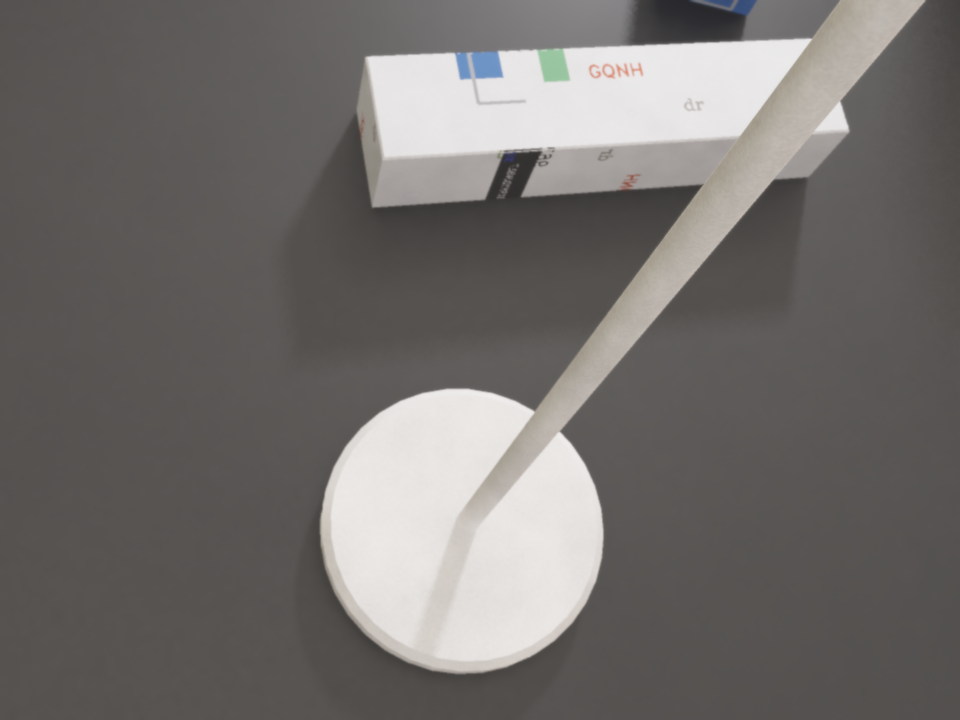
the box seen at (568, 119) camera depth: 45.5 centimetres
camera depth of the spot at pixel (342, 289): 45.6 centimetres
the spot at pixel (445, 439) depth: 42.8 centimetres
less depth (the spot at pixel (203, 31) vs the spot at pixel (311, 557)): The spot at pixel (311, 557)
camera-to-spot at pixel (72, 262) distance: 44.0 centimetres
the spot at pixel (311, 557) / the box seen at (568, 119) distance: 19.1 centimetres
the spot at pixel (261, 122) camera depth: 47.5 centimetres
